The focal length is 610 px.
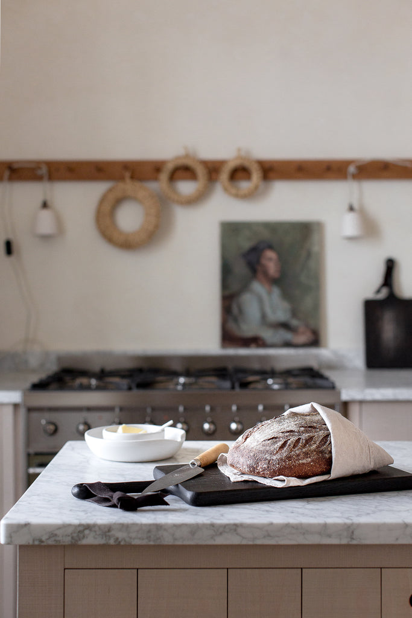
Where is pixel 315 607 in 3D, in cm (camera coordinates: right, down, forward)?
(19, 51, 105)

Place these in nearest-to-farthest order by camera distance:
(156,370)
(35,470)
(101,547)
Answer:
(101,547)
(35,470)
(156,370)

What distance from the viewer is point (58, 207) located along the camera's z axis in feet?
10.6

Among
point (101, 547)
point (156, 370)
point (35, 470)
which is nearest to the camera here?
point (101, 547)

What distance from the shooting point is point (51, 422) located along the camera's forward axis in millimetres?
2490

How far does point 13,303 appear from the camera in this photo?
3213 millimetres

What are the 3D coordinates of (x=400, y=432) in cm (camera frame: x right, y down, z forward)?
(79, 50, 249)

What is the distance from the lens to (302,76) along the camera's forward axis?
3.24m

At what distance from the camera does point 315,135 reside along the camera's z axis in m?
3.24

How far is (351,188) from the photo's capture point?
128 inches

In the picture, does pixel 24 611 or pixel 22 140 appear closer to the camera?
pixel 24 611

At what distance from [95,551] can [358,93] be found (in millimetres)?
2877

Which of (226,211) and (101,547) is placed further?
(226,211)

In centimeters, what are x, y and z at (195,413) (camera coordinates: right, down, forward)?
(-4, 42, 251)

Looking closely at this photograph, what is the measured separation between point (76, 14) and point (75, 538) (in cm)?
297

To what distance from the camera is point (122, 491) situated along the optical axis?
1.14 metres

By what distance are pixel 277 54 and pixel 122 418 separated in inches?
81.3

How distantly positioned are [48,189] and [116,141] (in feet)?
1.43

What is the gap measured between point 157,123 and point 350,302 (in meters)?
1.39

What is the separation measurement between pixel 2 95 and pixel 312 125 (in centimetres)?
164

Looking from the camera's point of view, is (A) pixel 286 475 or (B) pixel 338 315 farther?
(B) pixel 338 315

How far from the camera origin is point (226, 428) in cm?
250

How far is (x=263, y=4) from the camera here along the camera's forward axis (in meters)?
3.22
